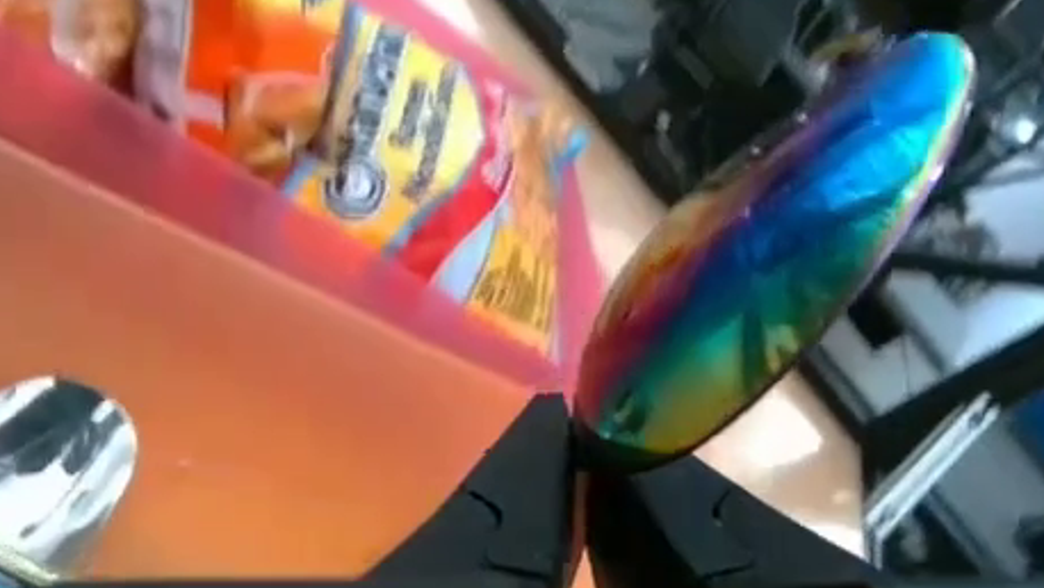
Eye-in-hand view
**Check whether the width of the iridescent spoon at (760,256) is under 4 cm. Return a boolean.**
true

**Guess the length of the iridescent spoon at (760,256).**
5.7 cm

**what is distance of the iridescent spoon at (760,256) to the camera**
6.9 cm

